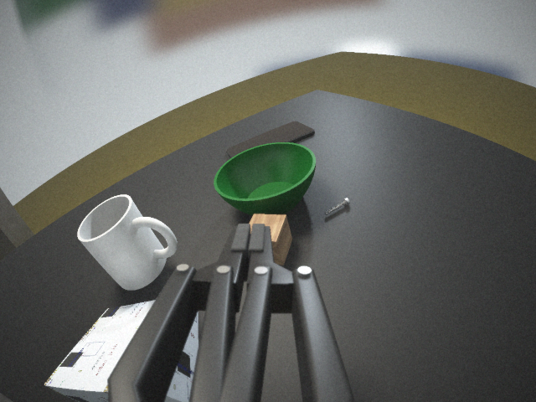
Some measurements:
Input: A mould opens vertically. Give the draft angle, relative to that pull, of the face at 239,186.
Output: 33°
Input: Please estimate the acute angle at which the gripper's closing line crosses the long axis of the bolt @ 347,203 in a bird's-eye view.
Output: 27°
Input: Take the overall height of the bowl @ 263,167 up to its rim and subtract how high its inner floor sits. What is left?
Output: 4.4 cm
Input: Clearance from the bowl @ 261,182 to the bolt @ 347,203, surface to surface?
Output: 2.9 cm
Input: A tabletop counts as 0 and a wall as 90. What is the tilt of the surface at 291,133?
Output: 0°
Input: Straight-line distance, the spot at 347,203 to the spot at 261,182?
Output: 12.1 cm
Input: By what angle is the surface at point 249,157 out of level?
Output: 73°
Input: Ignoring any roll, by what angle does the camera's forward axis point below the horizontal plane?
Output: 37°
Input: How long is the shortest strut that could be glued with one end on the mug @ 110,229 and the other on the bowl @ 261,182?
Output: 6.4 cm
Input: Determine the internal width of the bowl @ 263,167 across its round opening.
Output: 11.3 cm
